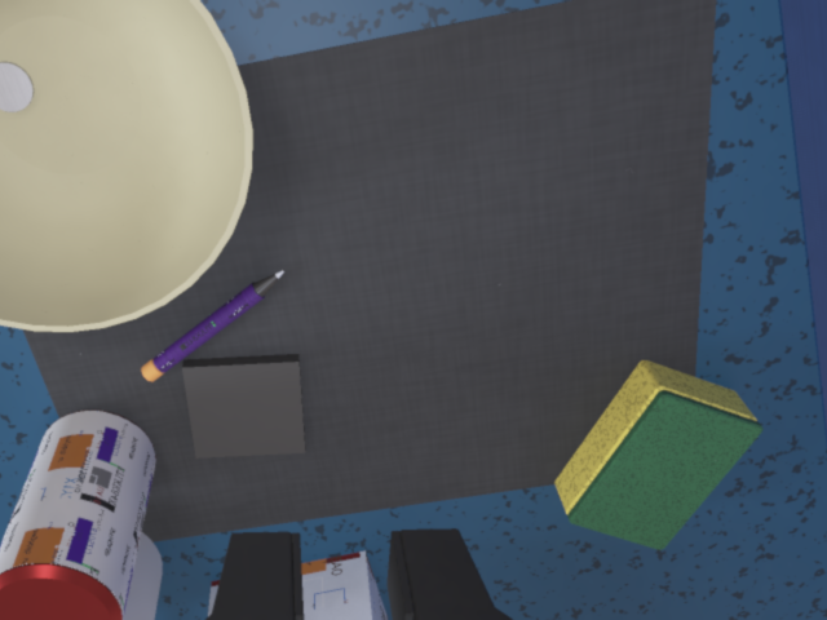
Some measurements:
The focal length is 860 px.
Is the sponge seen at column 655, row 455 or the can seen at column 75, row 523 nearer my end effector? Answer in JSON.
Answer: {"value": "can"}
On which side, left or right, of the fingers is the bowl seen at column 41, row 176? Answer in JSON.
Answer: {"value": "left"}
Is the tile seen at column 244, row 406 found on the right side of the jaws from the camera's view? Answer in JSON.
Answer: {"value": false}
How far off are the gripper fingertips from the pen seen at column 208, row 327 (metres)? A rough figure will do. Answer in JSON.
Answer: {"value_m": 0.33}
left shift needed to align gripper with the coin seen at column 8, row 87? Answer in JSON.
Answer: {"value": true}
